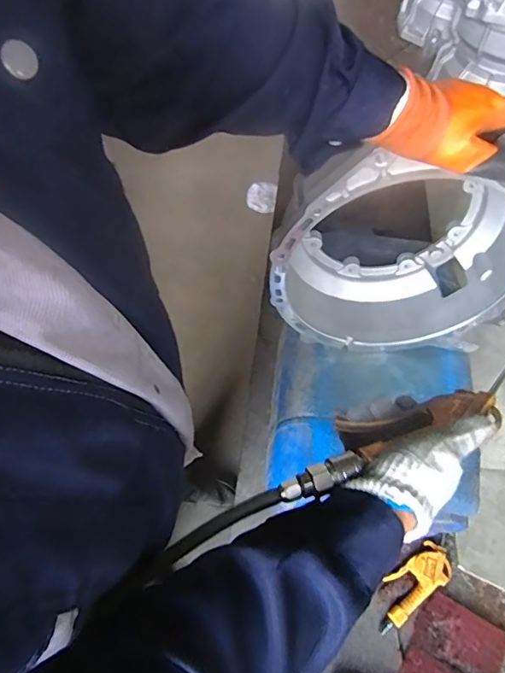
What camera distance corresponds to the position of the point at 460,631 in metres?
0.747

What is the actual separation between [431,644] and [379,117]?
739 millimetres

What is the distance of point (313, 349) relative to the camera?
2.405 feet

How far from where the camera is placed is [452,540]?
0.817 meters

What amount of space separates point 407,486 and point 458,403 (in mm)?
119

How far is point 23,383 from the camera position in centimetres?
18.8

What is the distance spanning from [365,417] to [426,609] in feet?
1.724

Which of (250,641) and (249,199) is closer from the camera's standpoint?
(250,641)

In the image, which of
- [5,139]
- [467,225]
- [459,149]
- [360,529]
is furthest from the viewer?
[467,225]

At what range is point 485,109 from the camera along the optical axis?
439 mm

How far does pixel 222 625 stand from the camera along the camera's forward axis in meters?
0.266

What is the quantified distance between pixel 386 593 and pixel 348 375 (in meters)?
0.364

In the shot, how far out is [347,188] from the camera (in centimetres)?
50.9

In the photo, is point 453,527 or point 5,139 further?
point 453,527

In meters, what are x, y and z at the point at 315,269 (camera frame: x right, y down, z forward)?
(0.094, -0.099, 0.741)

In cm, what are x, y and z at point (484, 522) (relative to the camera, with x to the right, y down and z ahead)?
(38.9, 31.2, 83.1)

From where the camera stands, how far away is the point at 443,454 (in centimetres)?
35.0

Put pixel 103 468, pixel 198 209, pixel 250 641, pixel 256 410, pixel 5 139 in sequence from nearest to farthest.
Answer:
pixel 5 139
pixel 103 468
pixel 250 641
pixel 256 410
pixel 198 209

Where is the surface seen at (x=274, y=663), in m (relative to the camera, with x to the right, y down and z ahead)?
(0.012, 0.176, 0.263)

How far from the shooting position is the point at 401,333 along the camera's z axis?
72.1 cm

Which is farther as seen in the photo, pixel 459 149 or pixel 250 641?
pixel 459 149

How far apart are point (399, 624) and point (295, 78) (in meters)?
0.756

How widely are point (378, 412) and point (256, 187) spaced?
151.6 cm
